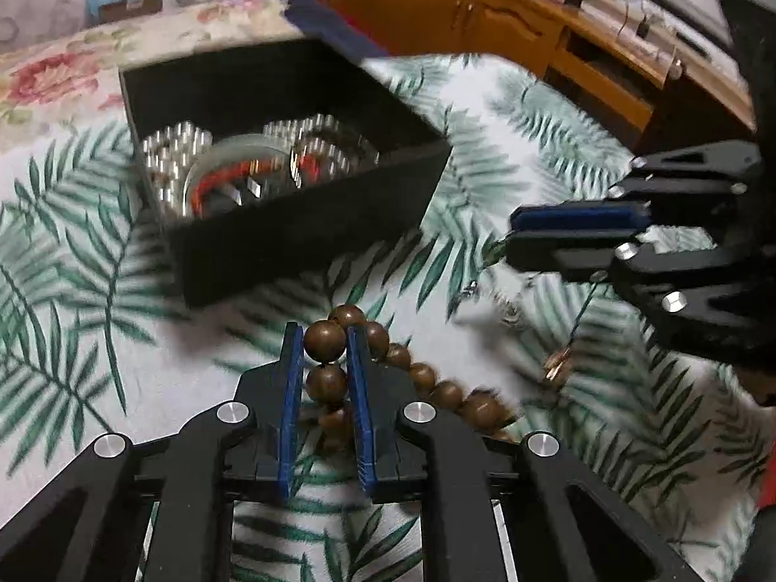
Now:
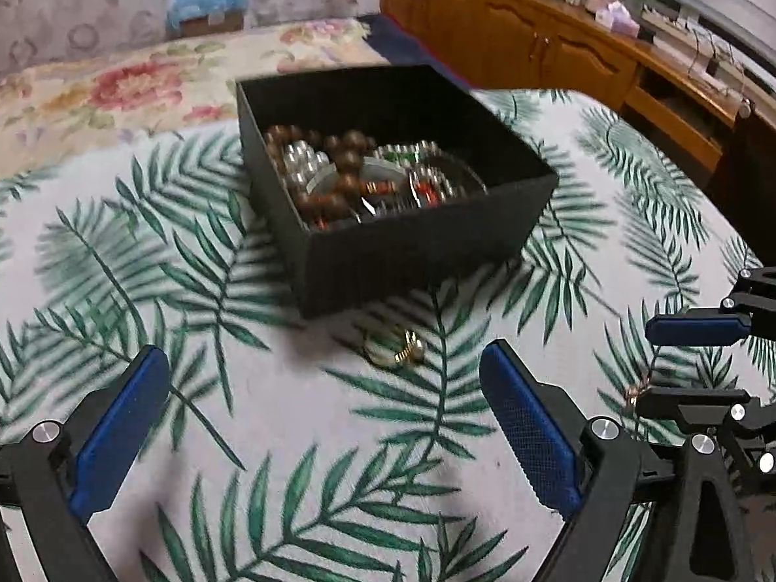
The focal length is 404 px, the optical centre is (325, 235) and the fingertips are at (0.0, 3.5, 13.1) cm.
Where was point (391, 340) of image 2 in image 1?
[279, 325]
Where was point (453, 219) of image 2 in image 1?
[336, 195]
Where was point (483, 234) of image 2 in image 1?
[373, 208]
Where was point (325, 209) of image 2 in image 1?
[204, 195]
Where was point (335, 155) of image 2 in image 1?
[219, 137]
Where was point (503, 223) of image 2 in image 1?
[395, 196]
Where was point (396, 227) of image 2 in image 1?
[272, 210]
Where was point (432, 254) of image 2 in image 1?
[319, 233]
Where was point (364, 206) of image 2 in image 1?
[247, 188]
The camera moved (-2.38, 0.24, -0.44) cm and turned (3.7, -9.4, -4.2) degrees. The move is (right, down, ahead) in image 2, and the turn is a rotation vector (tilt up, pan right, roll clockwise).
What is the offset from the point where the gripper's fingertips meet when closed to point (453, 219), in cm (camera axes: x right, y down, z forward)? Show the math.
Match in image 1: (336, 195)
Lens distortion: too large to triangulate
Depth ~ 15.3 cm
Right of the camera ~ 5.0 cm
Down from the camera ~ -0.6 cm
From the fingertips = (right, down, depth) - fingertips = (5.0, -0.6, 15.3) - (0.0, 3.5, 13.1) = (5.0, -4.1, 2.2) cm
If I closed now, would that point be between the fingertips? no
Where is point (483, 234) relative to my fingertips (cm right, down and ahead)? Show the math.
Match in image 1: (373, 208)
Lens distortion: too large to triangulate
Depth ~ 17.0 cm
Right of the camera ~ 7.0 cm
Down from the camera ~ 0.0 cm
From the fingertips = (right, down, depth) - fingertips = (7.0, 0.0, 17.0) - (0.0, 3.5, 13.1) = (7.0, -3.5, 3.9) cm
If I closed now, would that point be between the fingertips? no
